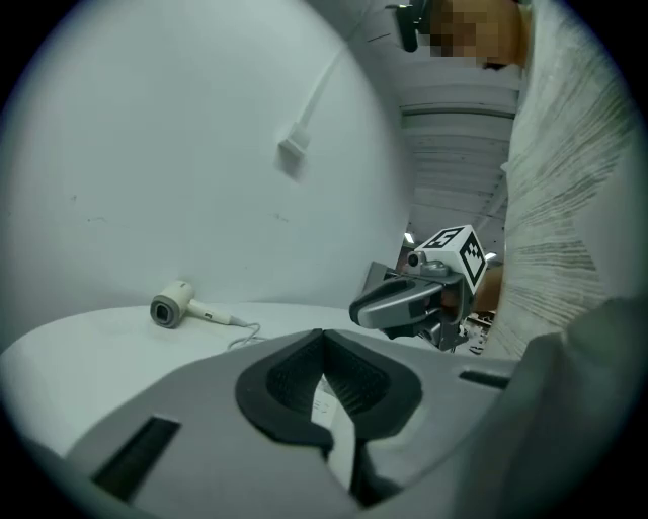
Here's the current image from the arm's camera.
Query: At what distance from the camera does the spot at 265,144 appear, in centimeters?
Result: Its depth is about 39.1 centimeters.
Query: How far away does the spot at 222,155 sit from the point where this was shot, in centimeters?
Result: 31.6 centimeters.
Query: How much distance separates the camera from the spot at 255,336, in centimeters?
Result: Looks like 34.0 centimeters.
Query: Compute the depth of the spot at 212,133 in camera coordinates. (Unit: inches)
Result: 10.8 inches from the camera.
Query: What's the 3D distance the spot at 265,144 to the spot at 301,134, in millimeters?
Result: It comes to 119 millimeters.
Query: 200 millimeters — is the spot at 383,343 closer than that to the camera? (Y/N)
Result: Y
